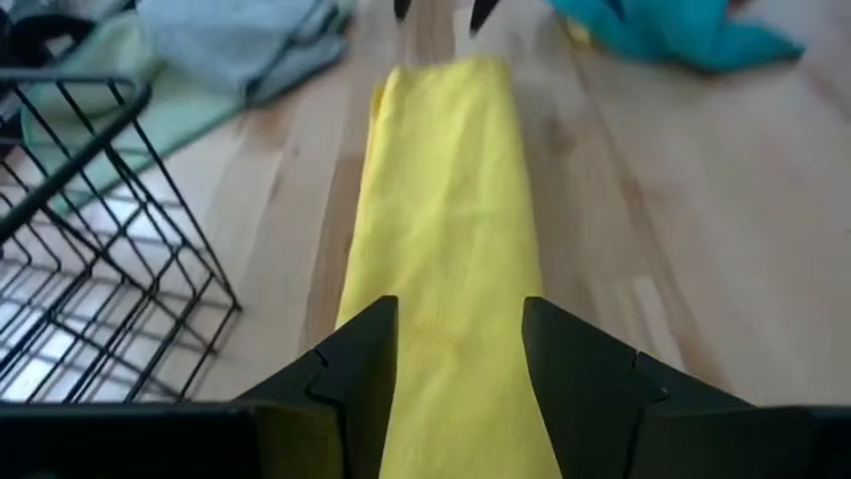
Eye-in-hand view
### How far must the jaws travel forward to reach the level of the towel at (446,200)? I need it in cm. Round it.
About 11 cm.

